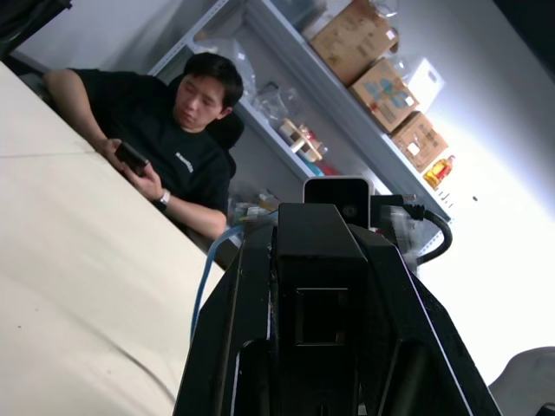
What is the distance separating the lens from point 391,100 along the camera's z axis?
1579mm

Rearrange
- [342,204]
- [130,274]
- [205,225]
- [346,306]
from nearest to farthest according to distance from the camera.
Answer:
[346,306]
[342,204]
[130,274]
[205,225]

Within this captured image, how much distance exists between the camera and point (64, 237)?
346 mm

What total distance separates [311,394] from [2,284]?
25.8 centimetres

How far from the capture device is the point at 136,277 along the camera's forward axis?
0.404 metres

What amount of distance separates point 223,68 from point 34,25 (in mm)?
593

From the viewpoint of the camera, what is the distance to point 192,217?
104.8cm

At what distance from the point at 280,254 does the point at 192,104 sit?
108.5 centimetres

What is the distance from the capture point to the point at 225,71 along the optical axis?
1.077 metres

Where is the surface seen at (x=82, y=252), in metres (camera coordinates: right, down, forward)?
(-0.203, 0.046, 0.352)

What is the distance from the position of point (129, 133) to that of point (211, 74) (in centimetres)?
30.6

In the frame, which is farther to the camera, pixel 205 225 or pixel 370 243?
pixel 205 225

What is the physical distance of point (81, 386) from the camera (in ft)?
0.737

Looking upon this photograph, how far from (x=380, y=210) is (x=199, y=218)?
0.911 metres

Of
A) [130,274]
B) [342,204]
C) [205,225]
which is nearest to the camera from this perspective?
[342,204]

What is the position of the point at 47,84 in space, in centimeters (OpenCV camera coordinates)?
(-60.9, -32.8, 89.0)

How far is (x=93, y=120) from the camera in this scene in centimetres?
92.2

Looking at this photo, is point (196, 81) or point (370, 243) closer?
point (370, 243)

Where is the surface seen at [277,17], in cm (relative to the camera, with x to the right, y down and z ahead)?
(-0.6, -83.9, 148.8)

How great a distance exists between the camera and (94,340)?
0.879 feet

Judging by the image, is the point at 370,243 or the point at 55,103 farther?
the point at 55,103

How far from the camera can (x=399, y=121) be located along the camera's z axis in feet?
5.262

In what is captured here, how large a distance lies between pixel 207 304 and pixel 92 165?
0.614 meters
